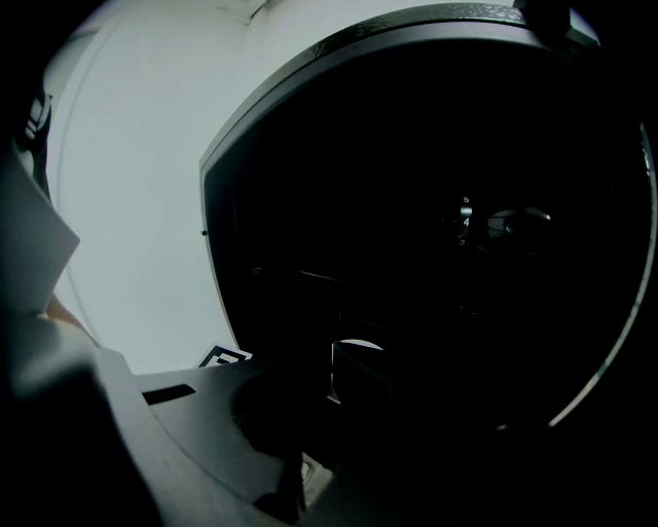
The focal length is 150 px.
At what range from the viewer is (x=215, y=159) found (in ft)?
0.426

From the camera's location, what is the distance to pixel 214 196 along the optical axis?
0.571 feet

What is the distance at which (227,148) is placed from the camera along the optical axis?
0.367 ft

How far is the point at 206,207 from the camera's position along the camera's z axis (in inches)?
6.75

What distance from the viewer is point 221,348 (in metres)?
0.178

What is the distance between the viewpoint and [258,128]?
3.46 inches

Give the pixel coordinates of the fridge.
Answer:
[431,207]

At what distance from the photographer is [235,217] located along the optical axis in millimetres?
203

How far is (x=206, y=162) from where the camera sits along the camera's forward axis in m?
0.148
